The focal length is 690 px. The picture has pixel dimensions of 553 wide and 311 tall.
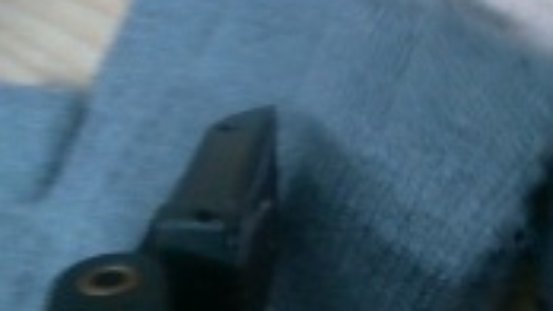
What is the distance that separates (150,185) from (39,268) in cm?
2.5

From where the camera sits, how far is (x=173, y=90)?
127 millimetres

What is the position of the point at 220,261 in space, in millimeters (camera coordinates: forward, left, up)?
(72, 6, -11)

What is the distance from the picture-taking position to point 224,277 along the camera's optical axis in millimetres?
73

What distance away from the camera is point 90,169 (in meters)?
0.13

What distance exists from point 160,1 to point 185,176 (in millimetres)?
68

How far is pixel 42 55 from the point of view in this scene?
16.7cm

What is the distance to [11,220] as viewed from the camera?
132mm

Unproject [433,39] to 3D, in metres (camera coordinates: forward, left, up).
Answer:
(0.098, -0.023, 0.017)

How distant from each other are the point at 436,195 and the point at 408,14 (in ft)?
0.09

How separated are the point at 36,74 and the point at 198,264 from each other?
109 mm

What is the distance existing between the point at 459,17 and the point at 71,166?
75 millimetres

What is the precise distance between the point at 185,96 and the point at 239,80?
0.041 ft

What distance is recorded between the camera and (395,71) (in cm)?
9.8

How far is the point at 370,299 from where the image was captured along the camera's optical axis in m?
0.09

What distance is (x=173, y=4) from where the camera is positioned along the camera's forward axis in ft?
0.45

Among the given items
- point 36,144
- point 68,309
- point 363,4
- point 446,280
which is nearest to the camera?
point 68,309

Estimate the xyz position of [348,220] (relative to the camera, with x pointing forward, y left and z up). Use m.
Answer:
(0.094, -0.010, -0.009)

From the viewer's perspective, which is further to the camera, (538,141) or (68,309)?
(538,141)

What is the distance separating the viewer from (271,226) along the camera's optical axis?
0.09 metres

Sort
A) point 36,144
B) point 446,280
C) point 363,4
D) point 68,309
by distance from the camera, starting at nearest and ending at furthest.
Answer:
point 68,309 → point 446,280 → point 363,4 → point 36,144

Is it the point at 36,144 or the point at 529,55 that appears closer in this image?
the point at 529,55

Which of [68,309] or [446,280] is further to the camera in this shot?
[446,280]
